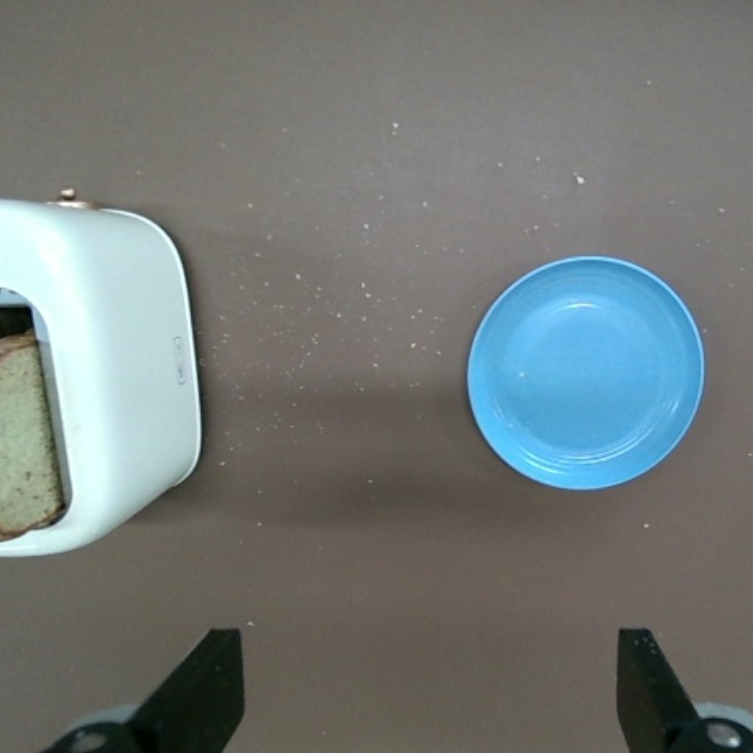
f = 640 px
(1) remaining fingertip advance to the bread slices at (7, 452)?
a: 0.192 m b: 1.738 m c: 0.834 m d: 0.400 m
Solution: a: 0.192 m
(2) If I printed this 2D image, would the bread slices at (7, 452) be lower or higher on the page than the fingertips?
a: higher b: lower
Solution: a: higher
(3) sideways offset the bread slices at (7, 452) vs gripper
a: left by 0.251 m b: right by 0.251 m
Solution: a: left by 0.251 m
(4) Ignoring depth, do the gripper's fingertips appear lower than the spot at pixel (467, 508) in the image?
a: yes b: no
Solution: a: yes
